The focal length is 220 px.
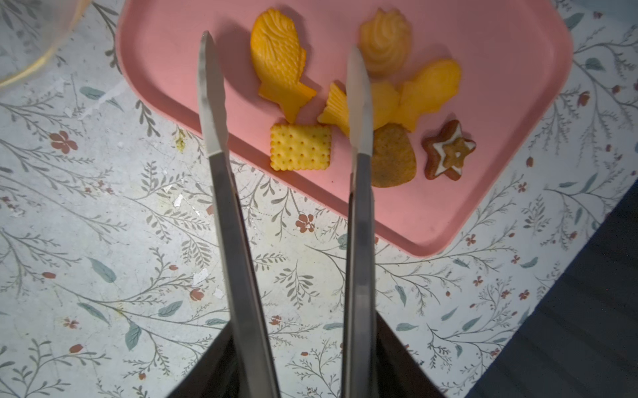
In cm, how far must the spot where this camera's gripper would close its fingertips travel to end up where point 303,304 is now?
14.6

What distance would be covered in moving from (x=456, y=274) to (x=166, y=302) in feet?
1.009

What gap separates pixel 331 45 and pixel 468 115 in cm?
13.8

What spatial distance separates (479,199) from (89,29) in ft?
1.065

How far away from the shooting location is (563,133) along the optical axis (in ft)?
0.769

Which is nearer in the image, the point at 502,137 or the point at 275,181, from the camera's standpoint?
the point at 275,181

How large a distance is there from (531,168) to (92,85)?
0.391 metres

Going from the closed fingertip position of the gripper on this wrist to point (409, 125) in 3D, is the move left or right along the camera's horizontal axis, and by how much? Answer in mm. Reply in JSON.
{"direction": "right", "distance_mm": 82}

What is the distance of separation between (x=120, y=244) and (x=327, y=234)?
0.169 m

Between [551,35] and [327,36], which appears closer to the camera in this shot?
[327,36]

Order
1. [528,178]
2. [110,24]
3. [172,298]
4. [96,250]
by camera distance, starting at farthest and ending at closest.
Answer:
[528,178]
[172,298]
[96,250]
[110,24]

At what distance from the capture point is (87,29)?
5.23 inches

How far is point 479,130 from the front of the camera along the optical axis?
0.681ft

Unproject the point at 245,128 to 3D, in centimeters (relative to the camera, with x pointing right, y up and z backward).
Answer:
(-4.7, 4.6, -16.6)

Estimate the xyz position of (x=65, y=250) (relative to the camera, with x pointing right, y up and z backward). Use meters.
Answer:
(-0.183, -0.039, -0.167)

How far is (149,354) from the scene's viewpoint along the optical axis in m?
0.210

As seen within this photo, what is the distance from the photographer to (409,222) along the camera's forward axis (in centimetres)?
22.3

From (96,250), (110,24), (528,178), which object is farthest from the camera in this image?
(528,178)

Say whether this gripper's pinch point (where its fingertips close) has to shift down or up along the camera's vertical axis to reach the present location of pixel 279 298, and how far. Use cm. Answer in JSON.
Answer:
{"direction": "down", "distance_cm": 4.4}

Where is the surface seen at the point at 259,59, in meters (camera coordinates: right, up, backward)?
(-0.031, 0.079, -0.140)

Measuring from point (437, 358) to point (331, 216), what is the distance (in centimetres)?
26.7

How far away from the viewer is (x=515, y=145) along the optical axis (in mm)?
212

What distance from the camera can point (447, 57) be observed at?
181mm

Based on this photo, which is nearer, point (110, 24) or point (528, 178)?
point (110, 24)

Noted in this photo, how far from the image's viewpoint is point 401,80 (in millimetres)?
179

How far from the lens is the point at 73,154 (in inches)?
5.92

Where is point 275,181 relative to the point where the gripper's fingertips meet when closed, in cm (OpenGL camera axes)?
(-2.9, 6.1, -9.0)
